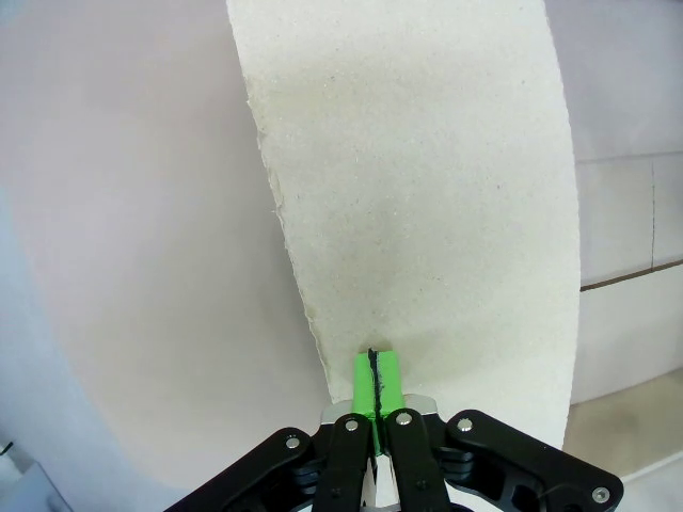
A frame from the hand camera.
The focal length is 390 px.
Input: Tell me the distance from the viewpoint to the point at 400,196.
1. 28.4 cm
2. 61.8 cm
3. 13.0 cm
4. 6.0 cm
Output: 3
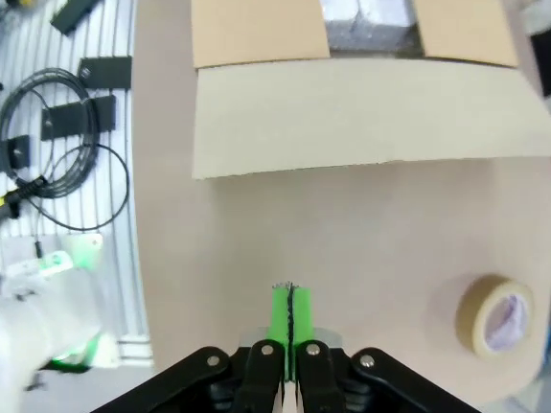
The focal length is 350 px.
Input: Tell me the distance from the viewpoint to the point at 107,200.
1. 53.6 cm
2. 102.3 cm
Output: 1
